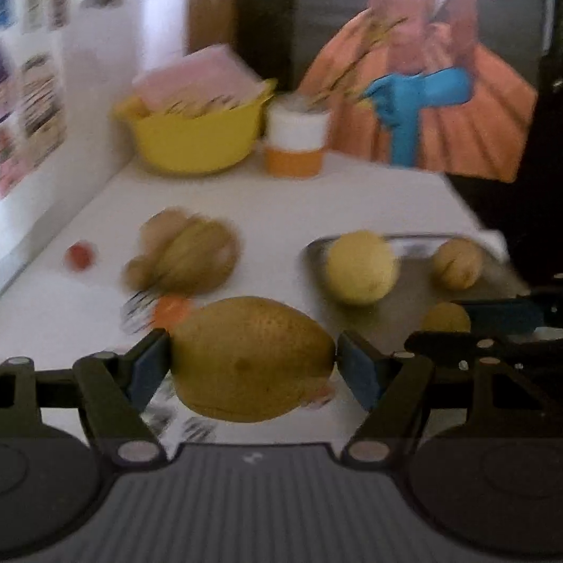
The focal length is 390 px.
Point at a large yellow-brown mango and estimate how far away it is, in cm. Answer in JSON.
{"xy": [254, 357], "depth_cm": 13.2}
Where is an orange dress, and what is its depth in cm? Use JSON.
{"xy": [477, 132], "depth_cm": 78.4}
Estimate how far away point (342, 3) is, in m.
0.682
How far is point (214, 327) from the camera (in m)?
0.140
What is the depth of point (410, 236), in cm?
37.5
